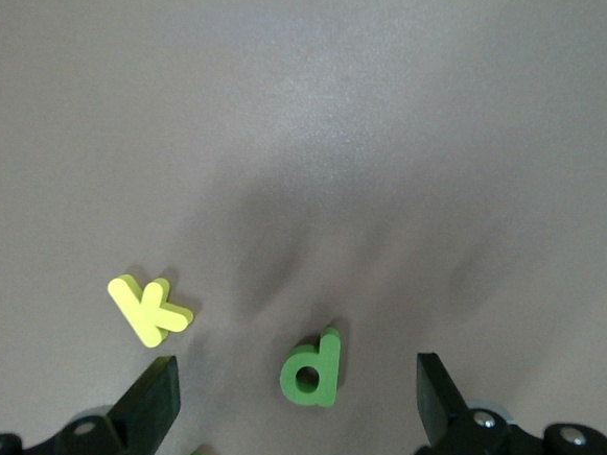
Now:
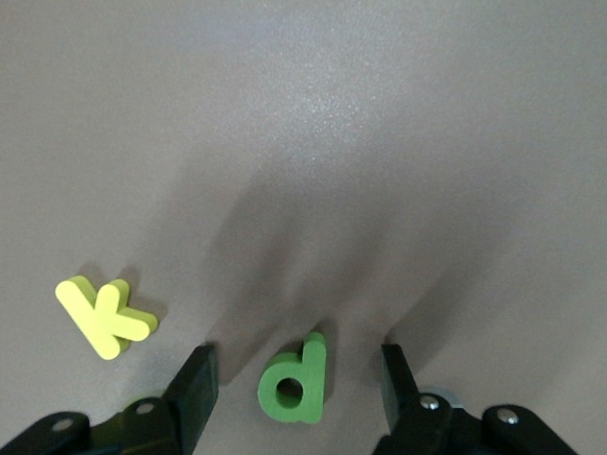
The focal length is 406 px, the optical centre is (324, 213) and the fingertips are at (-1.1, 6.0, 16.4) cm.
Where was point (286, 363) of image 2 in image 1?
[305, 353]
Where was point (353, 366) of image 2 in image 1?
[364, 358]
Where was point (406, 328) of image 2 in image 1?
[411, 324]
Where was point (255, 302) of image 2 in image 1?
[279, 299]
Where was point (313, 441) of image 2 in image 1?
[328, 423]
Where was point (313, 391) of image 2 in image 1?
[328, 379]
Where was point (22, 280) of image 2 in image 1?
[78, 277]
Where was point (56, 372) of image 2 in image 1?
[104, 357]
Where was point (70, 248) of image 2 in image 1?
[118, 250]
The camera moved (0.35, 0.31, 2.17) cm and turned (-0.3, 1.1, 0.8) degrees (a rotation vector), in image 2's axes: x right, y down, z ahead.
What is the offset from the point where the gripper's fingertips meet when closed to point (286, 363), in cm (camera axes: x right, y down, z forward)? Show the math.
In image 1: (305, 353)
Lens distortion: small
With the camera's turn undone = (305, 353) rotated by (0.3, -1.1, -0.8) degrees = (299, 351)
Parallax in x = 299 - 286 = 13 px
Pixels from centre = 299 - 324 = -25 px
Depth = (focal length * move right - pixels from centre * move ahead) / parallax = (406 * 0.35 - (-25) * 2.17) / 13 = (142.1 - (-54.25)) / 13 = 196.35 / 13 = 15.1 cm
Right of the camera = (x - centre x) * depth / focal length = (286 - 324) * 15.1 / 406 = -1.4 cm
Down from the camera = (y - centre y) * depth / focal length = (363 - 213) * 15.1 / 406 = 5.6 cm
Offset = (right, down, depth) - fingertips = (-1.4, 5.6, 15.1) - (-1.1, 6.0, 16.4) = (-0.3, -0.4, -1.3) cm
Is that point where the fingertips would close? yes
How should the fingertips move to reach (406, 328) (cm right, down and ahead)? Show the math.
In image 1: (411, 324)
Lens distortion: small
With the camera's turn undone = (411, 324) rotated by (0.3, -1.1, -0.8) degrees = (404, 320)
Parallax in y = 320 - 328 = -8 px, too small to triangulate
Depth ≈ 15.1 cm
Right of the camera = (x - centre x) * depth / focal length = (406 - 324) * 15.1 / 406 = 3.0 cm
Down from the camera = (y - centre y) * depth / focal length = (328 - 213) * 15.1 / 406 = 4.3 cm
Offset = (right, down, depth) - fingertips = (3.0, 4.3, 15.1) - (-1.1, 6.0, 16.4) = (4.1, -1.7, -1.3) cm
Is that point where the fingertips would close? maybe
